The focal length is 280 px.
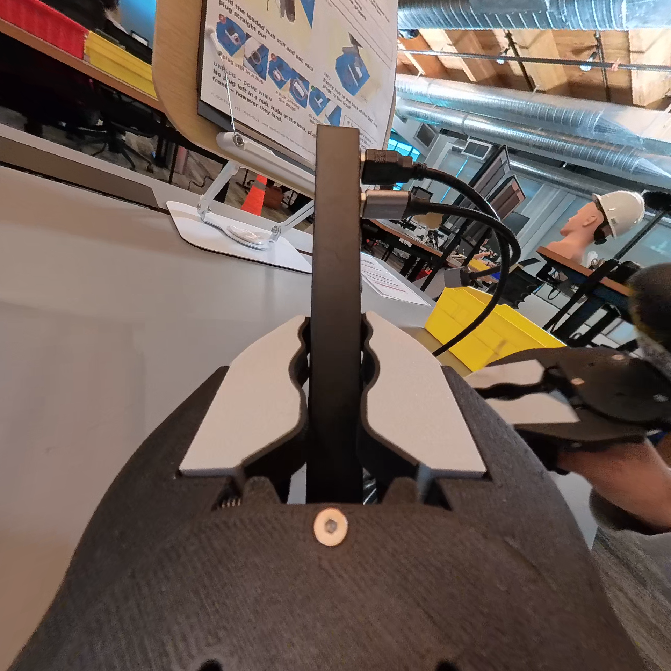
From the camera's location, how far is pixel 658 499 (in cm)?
21.3

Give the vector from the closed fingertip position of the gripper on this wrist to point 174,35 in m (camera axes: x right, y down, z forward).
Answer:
(-0.149, -0.272, 0.119)

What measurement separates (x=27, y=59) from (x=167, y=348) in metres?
1.767

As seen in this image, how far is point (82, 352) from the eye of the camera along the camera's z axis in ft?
0.591

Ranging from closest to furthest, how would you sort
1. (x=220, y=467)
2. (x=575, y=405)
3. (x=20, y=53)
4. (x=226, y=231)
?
(x=220, y=467), (x=575, y=405), (x=226, y=231), (x=20, y=53)

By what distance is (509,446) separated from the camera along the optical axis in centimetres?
6.8

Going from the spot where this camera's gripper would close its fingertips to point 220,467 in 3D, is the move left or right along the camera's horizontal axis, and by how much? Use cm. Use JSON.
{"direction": "left", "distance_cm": 2.5}

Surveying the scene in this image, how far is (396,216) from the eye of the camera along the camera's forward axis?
139 millimetres

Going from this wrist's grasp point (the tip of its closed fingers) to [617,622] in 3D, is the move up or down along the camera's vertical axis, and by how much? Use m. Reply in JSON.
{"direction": "down", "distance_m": 0.053}

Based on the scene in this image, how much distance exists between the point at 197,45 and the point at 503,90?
6123mm

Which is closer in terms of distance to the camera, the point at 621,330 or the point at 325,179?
the point at 325,179

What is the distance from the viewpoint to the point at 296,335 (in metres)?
0.109

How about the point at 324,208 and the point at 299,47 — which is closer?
the point at 324,208

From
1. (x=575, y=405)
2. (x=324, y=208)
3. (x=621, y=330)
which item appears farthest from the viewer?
(x=621, y=330)

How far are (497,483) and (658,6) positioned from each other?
3.381m

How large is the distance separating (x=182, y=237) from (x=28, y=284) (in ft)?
0.652

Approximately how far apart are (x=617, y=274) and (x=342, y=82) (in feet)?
5.477

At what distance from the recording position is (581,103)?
377.7 centimetres

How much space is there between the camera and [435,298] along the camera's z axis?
268.1 cm

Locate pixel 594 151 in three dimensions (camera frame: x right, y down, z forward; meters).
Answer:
(3.850, -2.735, 4.177)

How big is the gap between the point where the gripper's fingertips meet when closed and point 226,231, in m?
0.389

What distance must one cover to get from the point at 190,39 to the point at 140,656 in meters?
0.418

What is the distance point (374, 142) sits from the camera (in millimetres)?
450

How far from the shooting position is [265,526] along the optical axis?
5.0 cm

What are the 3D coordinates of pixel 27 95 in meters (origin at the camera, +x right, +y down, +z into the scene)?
(-1.496, -1.162, 1.366)

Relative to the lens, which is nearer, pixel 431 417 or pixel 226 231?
pixel 431 417

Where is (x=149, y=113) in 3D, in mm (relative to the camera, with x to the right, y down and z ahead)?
(-886, -1061, 1343)
